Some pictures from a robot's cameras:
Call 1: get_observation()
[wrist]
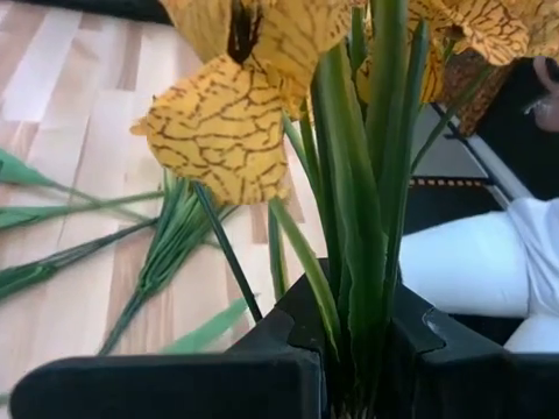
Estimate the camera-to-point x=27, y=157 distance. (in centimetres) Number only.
38.7
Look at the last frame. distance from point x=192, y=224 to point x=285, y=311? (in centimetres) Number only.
29.0
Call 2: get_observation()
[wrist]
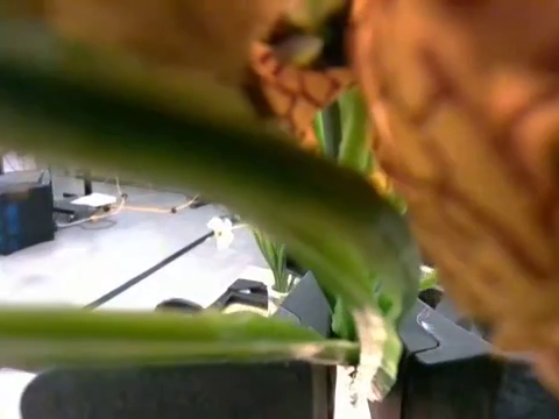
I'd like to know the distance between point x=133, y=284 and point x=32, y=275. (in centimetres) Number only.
76.0
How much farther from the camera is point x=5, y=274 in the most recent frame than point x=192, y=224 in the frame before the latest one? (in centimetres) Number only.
261.0
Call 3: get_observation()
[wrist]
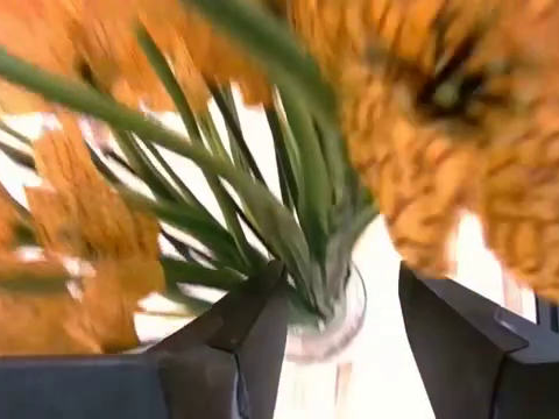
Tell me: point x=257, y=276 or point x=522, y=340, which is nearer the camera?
point x=522, y=340
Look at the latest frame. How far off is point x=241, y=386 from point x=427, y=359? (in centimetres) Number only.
4.6
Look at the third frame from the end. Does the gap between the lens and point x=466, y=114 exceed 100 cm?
Yes
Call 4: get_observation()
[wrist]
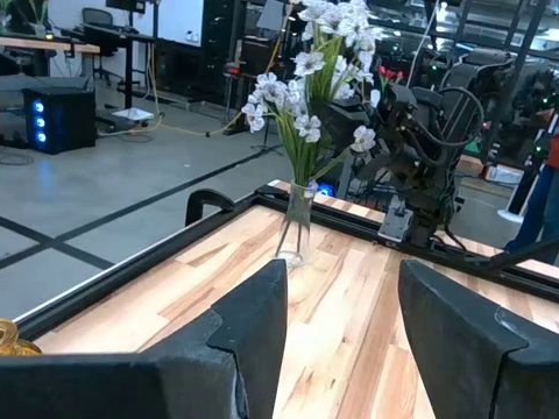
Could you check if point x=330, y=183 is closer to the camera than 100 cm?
No
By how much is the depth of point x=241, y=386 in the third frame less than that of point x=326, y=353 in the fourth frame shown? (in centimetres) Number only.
40.9
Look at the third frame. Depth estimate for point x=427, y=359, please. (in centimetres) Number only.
8.3
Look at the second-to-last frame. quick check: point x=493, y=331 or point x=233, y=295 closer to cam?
point x=493, y=331
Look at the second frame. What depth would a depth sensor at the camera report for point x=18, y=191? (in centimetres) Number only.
332.6
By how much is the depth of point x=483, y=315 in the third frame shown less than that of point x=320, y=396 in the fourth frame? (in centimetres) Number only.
34.2
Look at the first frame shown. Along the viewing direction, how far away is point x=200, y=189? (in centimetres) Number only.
37.3
